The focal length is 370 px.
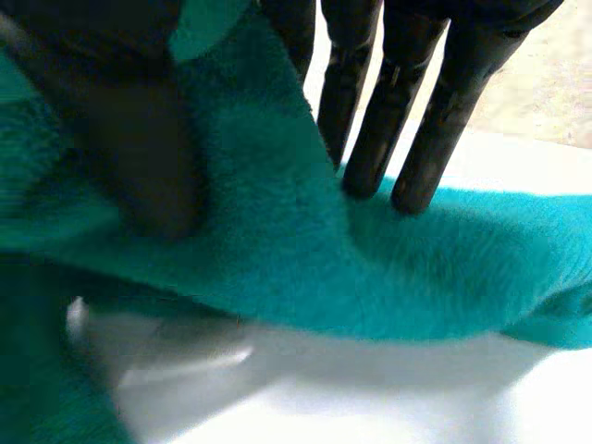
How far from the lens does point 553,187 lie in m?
0.41

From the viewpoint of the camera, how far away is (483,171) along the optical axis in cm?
45.8

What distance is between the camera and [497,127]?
61.4 cm

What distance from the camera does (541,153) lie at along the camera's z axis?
51.4 cm

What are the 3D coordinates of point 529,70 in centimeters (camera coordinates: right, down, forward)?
(36.4, -22.8, 55.5)

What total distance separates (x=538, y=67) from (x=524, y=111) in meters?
0.07

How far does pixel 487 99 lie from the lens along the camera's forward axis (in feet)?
2.02

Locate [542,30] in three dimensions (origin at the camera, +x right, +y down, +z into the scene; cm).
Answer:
(36.5, -27.5, 52.8)

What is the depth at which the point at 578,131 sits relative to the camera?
524 millimetres

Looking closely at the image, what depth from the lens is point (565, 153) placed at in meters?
0.51

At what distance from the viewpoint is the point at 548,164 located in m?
0.47

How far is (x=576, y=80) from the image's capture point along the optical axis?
51.1cm

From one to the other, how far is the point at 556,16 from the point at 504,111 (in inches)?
5.56

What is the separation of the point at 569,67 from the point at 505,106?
9.7cm

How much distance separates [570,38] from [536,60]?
4.5cm

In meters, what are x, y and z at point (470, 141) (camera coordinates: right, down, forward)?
(0.286, -0.126, 0.584)
